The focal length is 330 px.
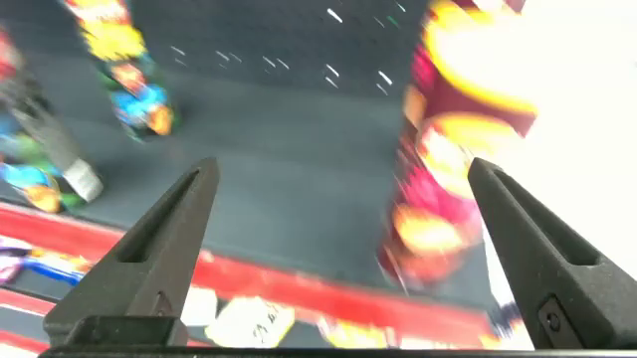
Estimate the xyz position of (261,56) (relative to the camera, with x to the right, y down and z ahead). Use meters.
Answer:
(-0.080, -0.179, 0.471)

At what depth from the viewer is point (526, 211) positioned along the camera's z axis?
9.4cm

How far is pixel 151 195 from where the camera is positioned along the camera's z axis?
1.075ft

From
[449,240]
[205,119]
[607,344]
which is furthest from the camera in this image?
[205,119]

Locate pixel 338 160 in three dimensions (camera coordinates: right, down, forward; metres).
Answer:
(0.025, -0.021, 0.366)

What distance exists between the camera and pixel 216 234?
0.970 feet

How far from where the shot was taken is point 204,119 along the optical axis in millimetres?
414

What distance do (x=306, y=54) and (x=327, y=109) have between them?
89 mm

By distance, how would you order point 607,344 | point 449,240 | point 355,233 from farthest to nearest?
point 355,233 > point 449,240 > point 607,344

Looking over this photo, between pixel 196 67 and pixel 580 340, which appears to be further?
pixel 196 67

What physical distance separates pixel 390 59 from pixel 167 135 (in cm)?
30.0

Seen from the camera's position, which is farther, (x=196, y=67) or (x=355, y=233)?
(x=196, y=67)

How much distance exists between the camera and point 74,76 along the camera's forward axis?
495mm

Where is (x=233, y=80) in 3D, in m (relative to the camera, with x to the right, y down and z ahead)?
(-0.123, -0.147, 0.483)

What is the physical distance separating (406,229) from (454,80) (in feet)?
0.363

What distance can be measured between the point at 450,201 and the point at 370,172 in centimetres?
16.9

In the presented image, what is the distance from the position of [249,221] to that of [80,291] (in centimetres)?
24.0

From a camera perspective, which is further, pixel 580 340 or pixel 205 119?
pixel 205 119

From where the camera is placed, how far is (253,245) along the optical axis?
0.944 feet

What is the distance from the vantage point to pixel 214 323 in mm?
618

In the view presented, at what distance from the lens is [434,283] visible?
264mm

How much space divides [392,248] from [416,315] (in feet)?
0.210

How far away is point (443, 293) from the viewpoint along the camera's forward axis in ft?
0.851
